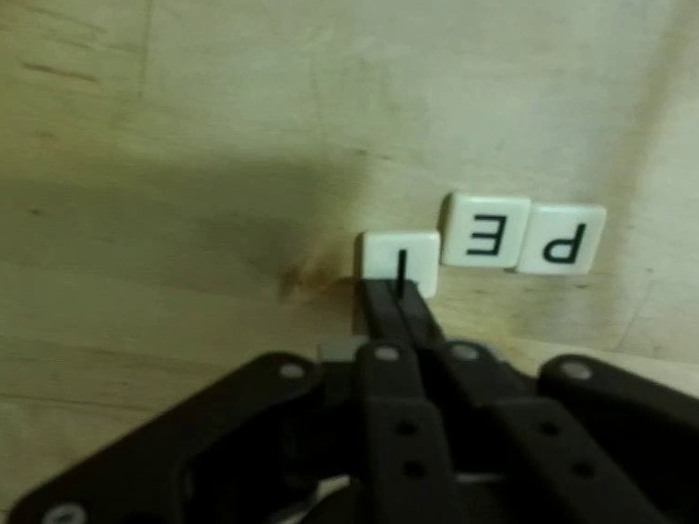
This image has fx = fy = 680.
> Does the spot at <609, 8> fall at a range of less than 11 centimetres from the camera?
No.
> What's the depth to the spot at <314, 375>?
12.1 centimetres.
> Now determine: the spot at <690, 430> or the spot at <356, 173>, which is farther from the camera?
The spot at <356, 173>.
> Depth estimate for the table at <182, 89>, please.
14.6 centimetres.
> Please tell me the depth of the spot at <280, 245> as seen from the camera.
16.8 centimetres.
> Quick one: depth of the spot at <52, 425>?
18.8 centimetres.
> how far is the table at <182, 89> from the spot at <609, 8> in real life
9.2 centimetres.
